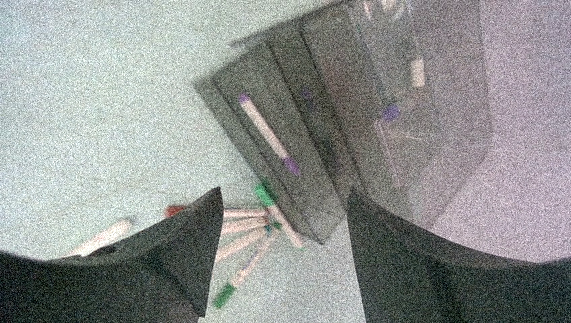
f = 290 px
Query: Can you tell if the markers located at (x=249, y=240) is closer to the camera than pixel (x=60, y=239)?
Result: no
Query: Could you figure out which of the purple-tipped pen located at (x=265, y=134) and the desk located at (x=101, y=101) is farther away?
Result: The purple-tipped pen, it's more distant.
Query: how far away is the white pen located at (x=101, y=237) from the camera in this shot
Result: About 10.3 in from the camera.
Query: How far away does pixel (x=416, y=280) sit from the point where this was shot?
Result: Maybe 2.8 in.
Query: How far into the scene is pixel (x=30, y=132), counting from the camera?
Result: 8.8 in.
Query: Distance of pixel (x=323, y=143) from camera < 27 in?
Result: yes
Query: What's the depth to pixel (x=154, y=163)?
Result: Estimated at 11.1 in.
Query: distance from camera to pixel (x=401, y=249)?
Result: Estimated at 3.1 in.
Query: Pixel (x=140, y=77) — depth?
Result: It's roughly 10.4 in from the lens.
